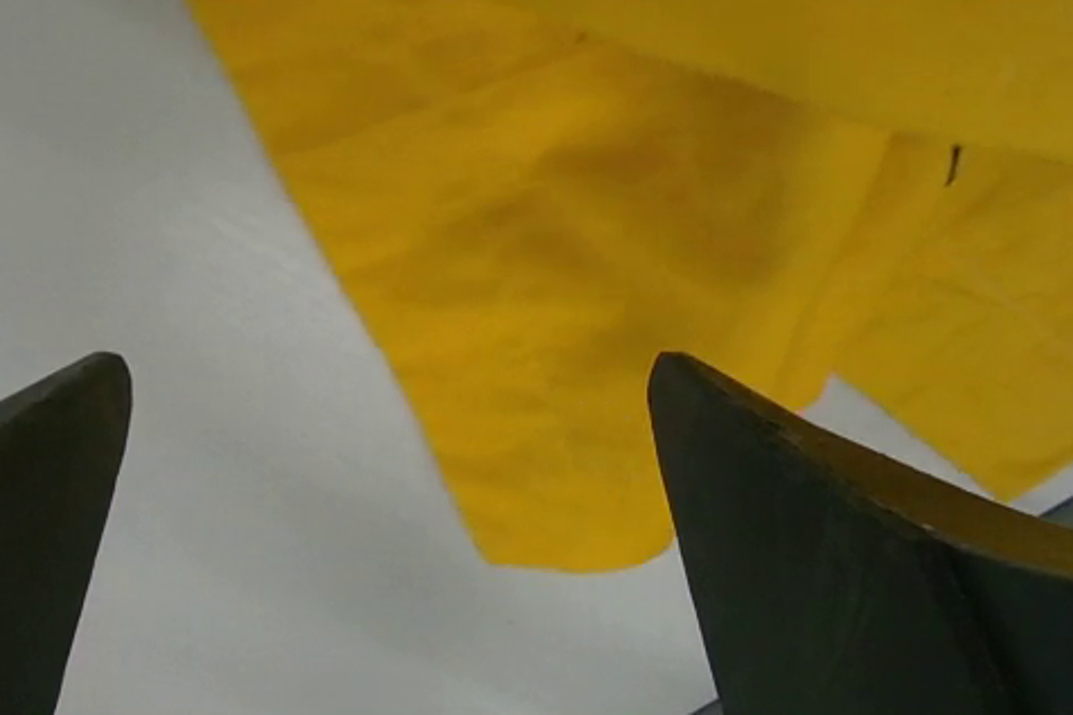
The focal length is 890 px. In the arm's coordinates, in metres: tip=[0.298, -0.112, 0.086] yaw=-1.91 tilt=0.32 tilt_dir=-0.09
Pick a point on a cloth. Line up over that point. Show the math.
Cloth: pixel (521, 104)
Spot straight below the gripper: (416, 169)
Gap right in the picture: about 0.023 m
Gap up in the picture: about 0.018 m
Picture right, in the arm's axes = (cos(yaw), sin(yaw)) = (cos(-1.91), sin(-1.91)) = (-0.333, -0.943)
Picture up, in the arm's axes = (-sin(yaw), cos(yaw)) = (0.943, -0.333)
Move = gap right * picture right + gap up * picture up = 0.023 * (-0.333, -0.943) + 0.018 * (0.943, -0.333) = (0.009, -0.028) m
New position = tip + move = (0.298, -0.112) + (0.009, -0.028) = (0.307, -0.140) m
Distance to move = sqrt(0.009^2 + (-0.028)^2) = 0.029 m
Lined up before the move (within 0.02 m)? 0.029 >= 0.02, so no
